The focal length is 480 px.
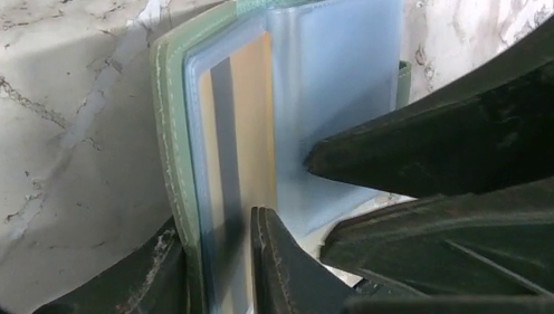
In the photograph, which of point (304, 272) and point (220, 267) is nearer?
point (304, 272)

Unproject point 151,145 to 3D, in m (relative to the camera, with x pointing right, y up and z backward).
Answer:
(-0.039, 0.003, -0.147)

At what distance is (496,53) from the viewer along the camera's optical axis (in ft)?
1.138

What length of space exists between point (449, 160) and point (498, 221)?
0.159ft

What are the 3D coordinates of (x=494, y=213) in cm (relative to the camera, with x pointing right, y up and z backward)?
(6.0, -1.6, -13.8)

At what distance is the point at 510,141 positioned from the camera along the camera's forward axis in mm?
180

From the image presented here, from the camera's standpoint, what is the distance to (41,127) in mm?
120

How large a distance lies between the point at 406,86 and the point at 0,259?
19.3cm

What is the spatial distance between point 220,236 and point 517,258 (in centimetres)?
9.0

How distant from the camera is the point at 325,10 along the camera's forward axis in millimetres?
169

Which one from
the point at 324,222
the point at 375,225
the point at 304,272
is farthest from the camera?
the point at 324,222

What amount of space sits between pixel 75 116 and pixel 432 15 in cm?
20.3

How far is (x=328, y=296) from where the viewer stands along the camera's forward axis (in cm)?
8.0

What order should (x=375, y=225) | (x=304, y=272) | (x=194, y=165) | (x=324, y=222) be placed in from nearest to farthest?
(x=304, y=272) → (x=194, y=165) → (x=375, y=225) → (x=324, y=222)

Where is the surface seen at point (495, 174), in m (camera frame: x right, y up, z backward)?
(0.083, -0.007, -0.189)

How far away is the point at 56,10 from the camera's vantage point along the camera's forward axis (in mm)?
115

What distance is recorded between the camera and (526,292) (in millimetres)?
157

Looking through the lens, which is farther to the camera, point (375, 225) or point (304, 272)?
point (375, 225)

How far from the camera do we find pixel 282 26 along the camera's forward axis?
156 millimetres

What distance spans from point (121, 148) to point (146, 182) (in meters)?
0.016

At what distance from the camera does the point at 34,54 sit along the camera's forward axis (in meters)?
0.114

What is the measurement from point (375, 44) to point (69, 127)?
123mm
